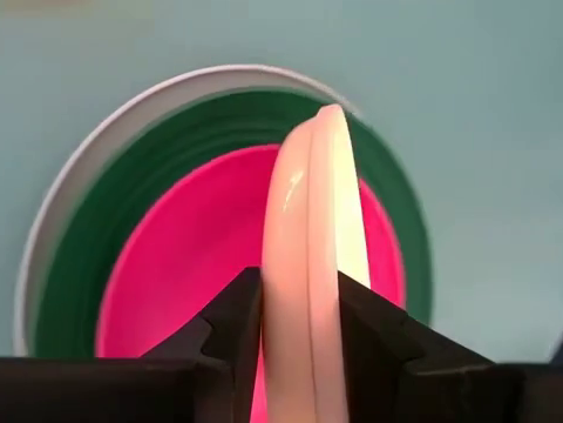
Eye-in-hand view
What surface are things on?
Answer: They are on a plain, pale blue-grey surface.
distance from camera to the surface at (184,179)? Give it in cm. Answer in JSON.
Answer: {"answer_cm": 18.2}
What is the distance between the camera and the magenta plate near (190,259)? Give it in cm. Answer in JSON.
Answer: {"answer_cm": 18.8}
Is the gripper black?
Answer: yes, it is black
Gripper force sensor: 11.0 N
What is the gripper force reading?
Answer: 11.0 N
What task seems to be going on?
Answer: stacking or unstacking dishes
